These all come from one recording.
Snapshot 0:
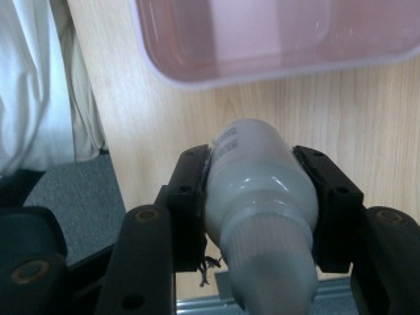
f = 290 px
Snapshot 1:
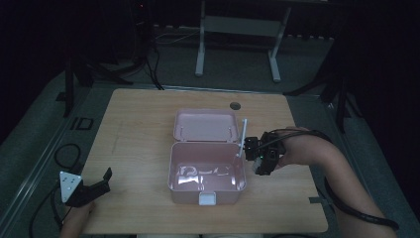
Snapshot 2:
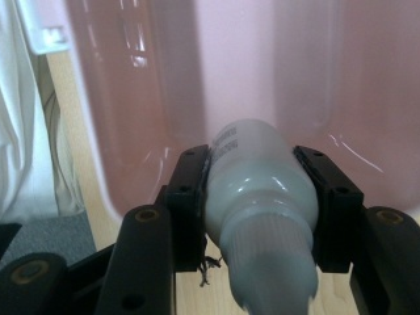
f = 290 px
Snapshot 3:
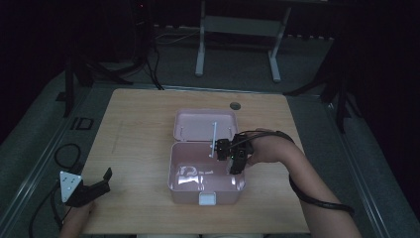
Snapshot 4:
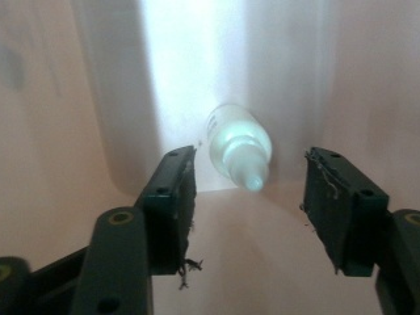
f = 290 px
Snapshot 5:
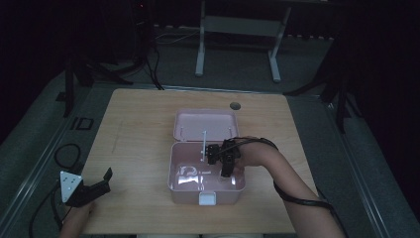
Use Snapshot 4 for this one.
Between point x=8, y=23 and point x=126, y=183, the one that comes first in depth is point x=8, y=23.
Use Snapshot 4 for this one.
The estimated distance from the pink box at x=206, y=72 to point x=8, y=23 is 4 inches.
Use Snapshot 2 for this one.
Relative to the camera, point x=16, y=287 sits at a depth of 2 inches.
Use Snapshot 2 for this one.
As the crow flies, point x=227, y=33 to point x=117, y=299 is 8 inches.
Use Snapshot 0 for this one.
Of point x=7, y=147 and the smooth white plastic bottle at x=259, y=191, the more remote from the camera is point x=7, y=147.
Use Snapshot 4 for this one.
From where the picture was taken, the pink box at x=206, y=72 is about 7 inches away.
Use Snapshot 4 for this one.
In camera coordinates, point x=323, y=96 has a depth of 7 inches.
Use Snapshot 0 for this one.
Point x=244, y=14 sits 10 inches from the camera.
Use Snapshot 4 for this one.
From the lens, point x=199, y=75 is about 7 inches away.
